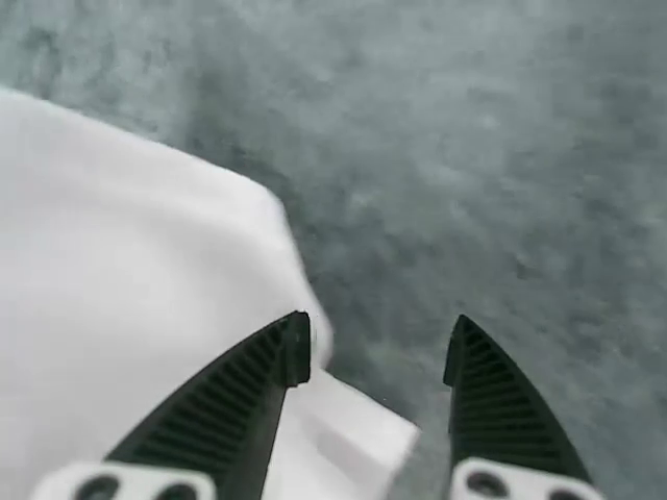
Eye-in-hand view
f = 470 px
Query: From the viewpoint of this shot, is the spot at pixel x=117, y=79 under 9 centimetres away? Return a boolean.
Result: false
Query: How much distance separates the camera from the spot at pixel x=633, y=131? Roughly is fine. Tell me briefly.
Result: It's 14 centimetres away.
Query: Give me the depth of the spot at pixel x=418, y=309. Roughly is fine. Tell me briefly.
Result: It's 15 centimetres away.
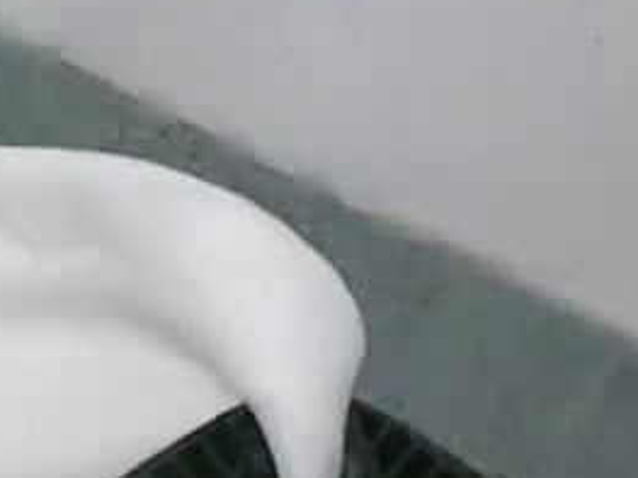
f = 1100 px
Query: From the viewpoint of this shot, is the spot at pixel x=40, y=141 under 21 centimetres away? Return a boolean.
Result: false
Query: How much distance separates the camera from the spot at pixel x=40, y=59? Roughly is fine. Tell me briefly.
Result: It's 54 centimetres away.
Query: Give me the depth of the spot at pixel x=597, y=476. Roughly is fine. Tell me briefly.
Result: It's 48 centimetres away.
